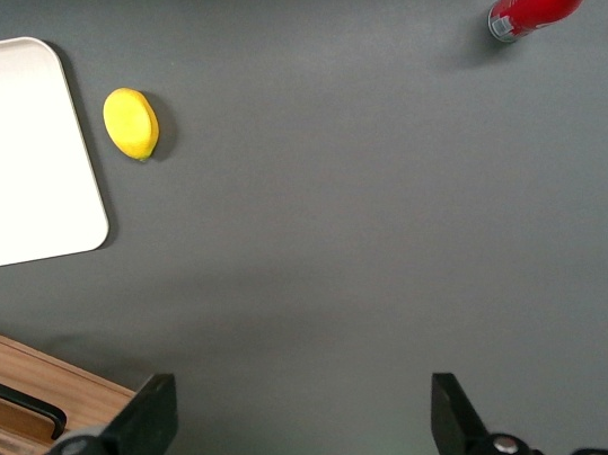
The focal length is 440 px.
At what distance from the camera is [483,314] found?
0.61 meters

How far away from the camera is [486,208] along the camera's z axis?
57.9 cm

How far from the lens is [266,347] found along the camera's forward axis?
631 mm

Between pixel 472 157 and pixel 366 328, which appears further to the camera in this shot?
pixel 366 328

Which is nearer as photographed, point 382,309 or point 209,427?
point 382,309

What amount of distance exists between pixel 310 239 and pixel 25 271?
0.40m

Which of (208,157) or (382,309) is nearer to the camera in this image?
(208,157)

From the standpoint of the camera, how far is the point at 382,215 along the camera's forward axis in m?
0.58

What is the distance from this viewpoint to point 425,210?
58.1 centimetres

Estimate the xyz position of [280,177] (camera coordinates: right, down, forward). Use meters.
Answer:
(-0.030, -0.066, 0.576)

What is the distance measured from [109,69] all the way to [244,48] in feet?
0.55

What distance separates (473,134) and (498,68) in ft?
0.29

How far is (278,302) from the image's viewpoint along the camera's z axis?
2.018ft

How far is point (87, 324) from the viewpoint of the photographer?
0.63m

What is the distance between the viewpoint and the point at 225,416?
658 mm

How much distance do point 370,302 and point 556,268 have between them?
0.883 feet

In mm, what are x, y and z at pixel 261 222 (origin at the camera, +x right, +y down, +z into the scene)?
(-57, -7, 590)

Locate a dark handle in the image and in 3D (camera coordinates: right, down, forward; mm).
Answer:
[19,400], at (-322, 197, 505)
